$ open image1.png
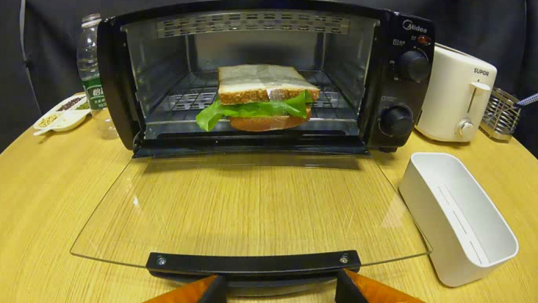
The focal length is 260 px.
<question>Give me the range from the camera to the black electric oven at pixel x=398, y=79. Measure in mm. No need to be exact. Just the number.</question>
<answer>215</answer>
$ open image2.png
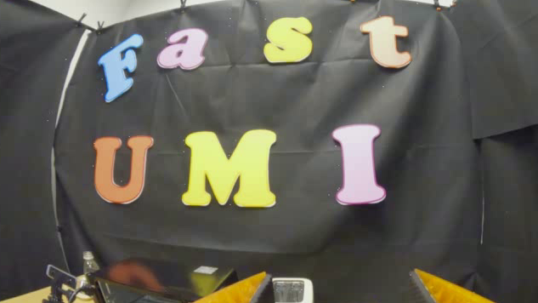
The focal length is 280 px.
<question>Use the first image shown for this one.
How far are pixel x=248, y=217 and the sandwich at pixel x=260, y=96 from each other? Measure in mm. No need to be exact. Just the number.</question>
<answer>129</answer>
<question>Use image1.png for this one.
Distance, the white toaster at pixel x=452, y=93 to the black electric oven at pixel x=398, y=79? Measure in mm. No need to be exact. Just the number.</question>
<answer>130</answer>
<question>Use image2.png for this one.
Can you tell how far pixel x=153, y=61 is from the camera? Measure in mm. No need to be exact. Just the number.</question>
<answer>1111</answer>
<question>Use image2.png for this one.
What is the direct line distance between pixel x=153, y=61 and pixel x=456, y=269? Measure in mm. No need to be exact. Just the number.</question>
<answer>1602</answer>
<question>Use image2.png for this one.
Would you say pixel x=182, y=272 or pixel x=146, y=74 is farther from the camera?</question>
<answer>pixel x=146, y=74</answer>
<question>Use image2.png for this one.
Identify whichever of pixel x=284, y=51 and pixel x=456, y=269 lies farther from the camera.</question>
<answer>pixel x=284, y=51</answer>
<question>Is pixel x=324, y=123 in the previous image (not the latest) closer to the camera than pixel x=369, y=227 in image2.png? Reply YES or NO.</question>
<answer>YES</answer>
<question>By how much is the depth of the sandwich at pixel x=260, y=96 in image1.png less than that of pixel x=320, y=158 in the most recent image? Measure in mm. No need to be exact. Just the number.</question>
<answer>698</answer>
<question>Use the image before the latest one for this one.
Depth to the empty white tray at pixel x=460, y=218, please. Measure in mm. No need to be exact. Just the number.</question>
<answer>179</answer>
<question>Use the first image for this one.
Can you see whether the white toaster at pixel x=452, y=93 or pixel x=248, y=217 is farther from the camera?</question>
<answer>white toaster at pixel x=452, y=93</answer>
